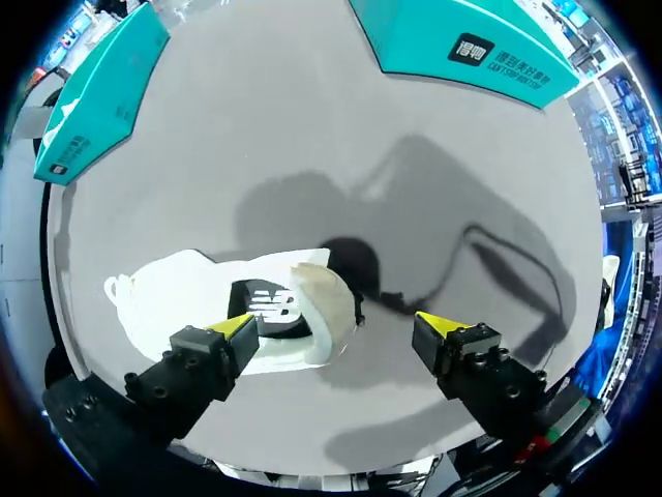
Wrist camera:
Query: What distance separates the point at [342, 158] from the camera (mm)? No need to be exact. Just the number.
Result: 221
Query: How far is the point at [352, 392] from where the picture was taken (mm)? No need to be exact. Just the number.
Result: 214
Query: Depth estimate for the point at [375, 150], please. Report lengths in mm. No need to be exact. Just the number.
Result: 222
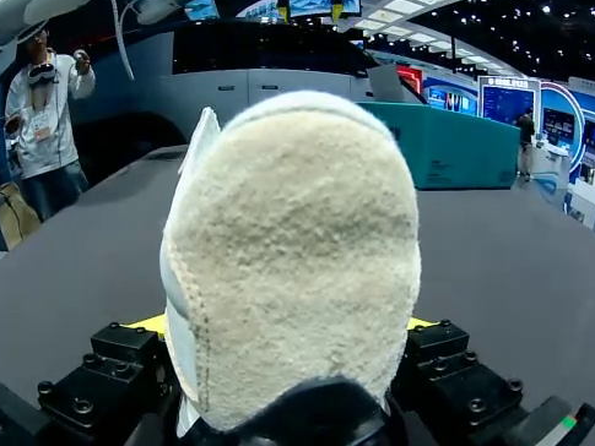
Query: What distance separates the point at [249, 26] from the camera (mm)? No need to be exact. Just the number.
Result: 2065
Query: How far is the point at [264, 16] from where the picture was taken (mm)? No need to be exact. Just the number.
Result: 2060
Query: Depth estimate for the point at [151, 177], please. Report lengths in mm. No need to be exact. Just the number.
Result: 462
